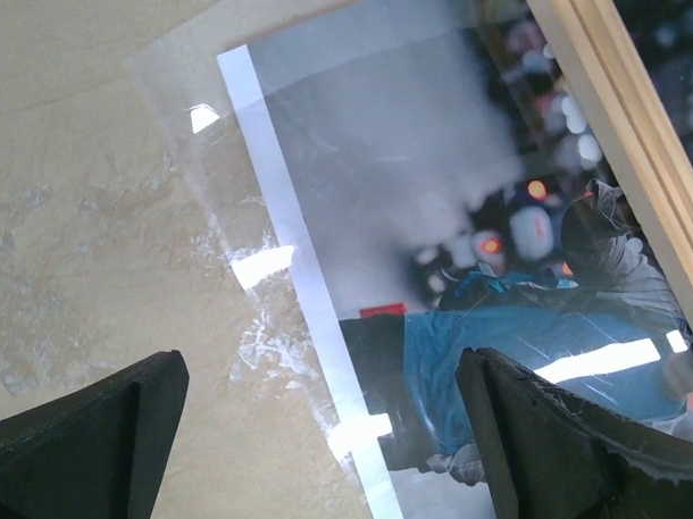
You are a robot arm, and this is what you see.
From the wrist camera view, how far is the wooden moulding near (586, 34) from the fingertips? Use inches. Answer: 7.0 in
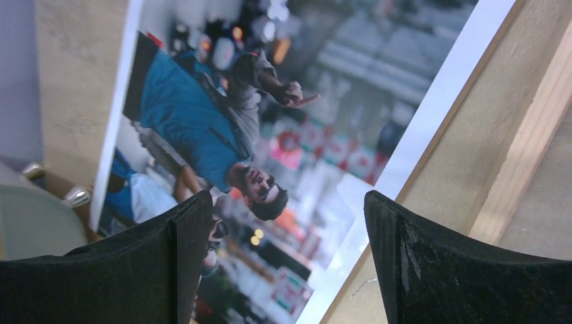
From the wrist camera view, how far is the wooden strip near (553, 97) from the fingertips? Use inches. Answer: 6.2 in
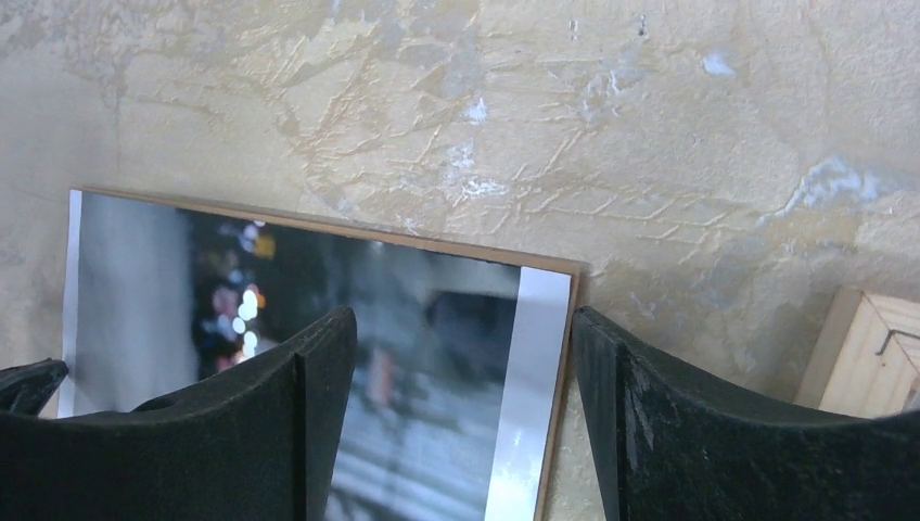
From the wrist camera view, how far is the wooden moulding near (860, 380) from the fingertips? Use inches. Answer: 4.0 in
